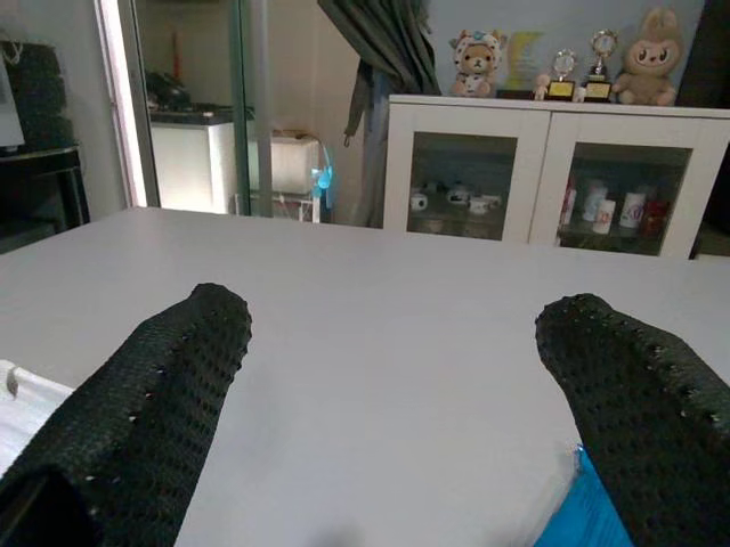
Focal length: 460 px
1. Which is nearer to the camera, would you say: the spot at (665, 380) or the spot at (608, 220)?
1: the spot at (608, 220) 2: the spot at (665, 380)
2: the spot at (665, 380)
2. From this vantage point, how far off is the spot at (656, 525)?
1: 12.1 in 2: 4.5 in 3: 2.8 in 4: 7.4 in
3: 2.8 in
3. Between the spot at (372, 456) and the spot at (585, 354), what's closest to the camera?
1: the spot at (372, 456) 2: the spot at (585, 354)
2: the spot at (585, 354)
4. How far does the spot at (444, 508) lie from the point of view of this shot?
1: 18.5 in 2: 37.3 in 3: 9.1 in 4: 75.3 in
3: 9.1 in
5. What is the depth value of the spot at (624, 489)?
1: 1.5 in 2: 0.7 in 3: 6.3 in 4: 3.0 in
4: 3.0 in
